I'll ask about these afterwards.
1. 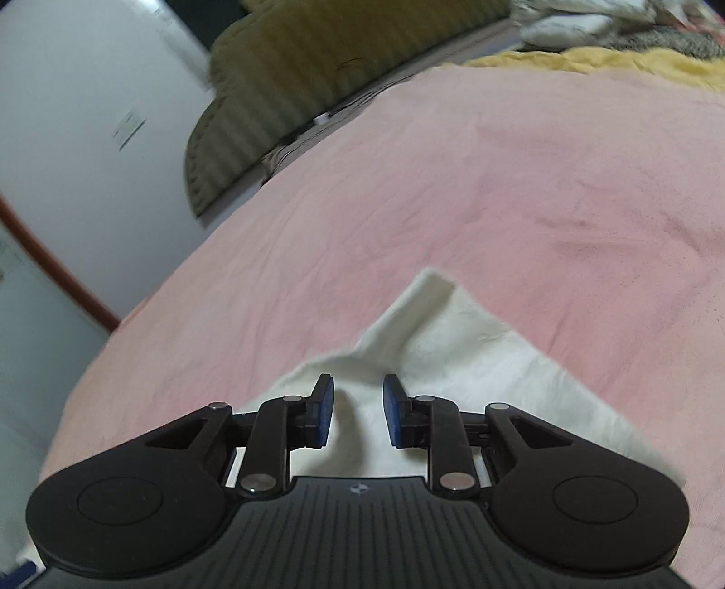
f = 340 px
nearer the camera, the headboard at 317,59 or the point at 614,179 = point at 614,179
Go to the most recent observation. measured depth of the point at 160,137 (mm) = 1053
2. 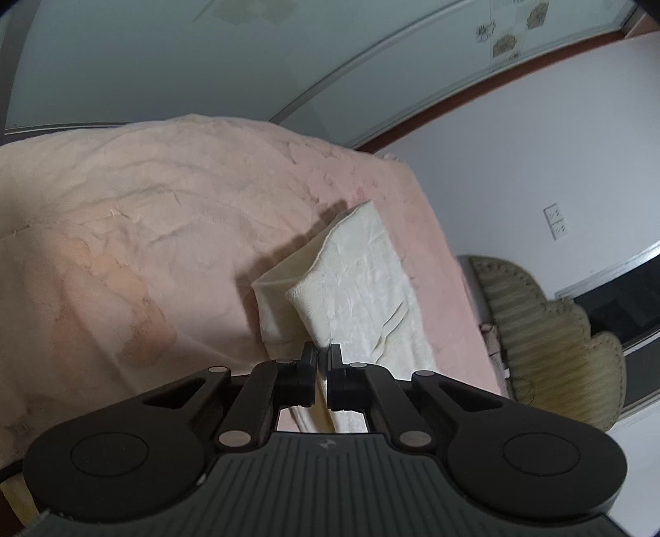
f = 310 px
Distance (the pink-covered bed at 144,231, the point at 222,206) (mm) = 60
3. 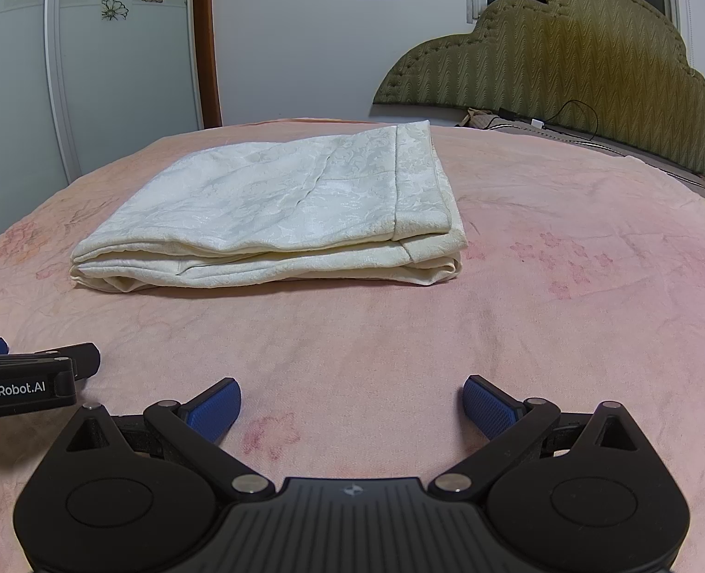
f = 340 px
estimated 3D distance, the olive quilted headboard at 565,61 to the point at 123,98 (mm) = 1679
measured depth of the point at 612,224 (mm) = 282
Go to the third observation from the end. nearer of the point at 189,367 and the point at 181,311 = point at 189,367
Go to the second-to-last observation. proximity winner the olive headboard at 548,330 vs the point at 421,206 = point at 421,206
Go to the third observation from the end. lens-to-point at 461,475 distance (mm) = 59
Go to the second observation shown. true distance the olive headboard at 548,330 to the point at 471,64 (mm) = 1394
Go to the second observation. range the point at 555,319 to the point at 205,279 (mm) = 1762
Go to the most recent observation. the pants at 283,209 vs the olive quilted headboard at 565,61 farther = olive quilted headboard
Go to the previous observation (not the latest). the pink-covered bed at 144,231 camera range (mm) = 147
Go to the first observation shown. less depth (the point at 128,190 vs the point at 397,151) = point at 397,151
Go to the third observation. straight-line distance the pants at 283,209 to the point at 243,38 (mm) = 1526
